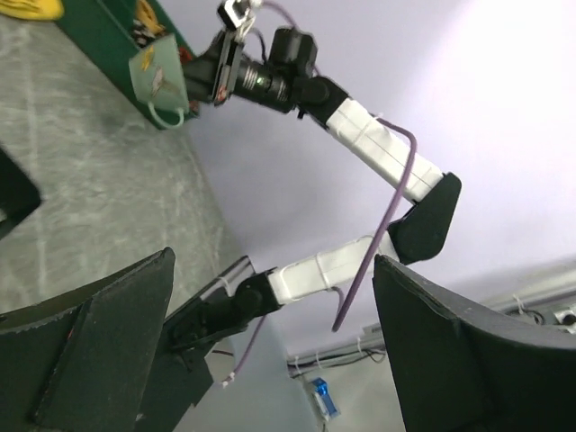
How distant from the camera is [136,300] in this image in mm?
112

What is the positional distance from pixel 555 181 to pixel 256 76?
2.209 feet

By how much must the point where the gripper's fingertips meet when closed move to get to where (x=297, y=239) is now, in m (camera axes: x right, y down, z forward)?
(0.032, 0.034, 0.705)

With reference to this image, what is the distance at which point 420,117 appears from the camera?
76.9cm

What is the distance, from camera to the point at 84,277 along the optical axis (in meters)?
0.414

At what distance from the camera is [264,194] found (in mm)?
851

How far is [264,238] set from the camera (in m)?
0.870

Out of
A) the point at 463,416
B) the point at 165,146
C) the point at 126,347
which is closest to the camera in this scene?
the point at 463,416

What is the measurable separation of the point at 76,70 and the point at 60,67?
34mm

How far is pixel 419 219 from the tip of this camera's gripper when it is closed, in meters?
0.377

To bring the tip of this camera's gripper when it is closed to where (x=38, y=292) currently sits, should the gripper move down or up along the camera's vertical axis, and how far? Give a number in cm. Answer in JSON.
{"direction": "down", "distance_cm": 5.9}

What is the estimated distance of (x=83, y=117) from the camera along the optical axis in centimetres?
51.2

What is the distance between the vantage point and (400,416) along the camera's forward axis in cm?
96.2

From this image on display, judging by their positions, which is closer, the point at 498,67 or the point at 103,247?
the point at 103,247

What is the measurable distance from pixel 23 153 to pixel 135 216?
6.85 inches

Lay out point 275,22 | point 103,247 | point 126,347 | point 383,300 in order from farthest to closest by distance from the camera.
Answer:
1. point 275,22
2. point 103,247
3. point 383,300
4. point 126,347

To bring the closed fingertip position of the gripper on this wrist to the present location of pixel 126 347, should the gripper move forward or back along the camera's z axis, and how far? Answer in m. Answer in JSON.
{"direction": "back", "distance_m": 0.044}

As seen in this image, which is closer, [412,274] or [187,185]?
[412,274]

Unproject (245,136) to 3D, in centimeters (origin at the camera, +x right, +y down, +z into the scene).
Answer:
(-9.9, -19.5, 83.7)

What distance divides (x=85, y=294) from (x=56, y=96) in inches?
19.60

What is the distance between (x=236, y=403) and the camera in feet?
1.988

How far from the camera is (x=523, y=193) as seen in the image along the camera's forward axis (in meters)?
0.762

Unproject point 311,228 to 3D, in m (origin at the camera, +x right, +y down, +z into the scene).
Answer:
(0.060, 0.023, 0.843)

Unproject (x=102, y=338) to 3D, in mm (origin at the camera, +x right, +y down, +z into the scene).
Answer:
(-49, 32, 92)

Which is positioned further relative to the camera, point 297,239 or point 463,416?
point 297,239

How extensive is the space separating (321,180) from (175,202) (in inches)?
13.12

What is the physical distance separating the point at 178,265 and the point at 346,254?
0.952 ft
